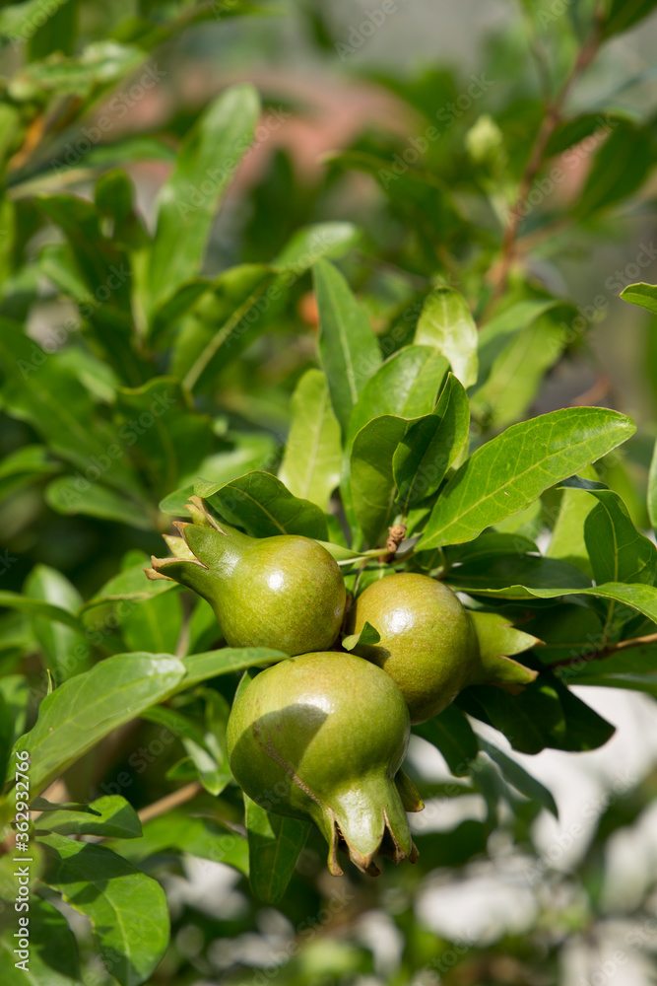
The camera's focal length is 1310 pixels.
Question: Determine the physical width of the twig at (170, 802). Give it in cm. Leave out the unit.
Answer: 0.4

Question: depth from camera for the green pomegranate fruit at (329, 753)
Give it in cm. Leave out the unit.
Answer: 25.0

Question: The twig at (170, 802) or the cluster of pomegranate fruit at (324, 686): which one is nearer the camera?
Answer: cluster of pomegranate fruit

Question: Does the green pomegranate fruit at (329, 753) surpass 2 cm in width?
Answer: Yes

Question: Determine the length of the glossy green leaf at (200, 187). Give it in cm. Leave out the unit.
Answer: 7.0

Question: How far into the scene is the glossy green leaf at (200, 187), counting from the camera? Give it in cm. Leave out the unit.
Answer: 38.7

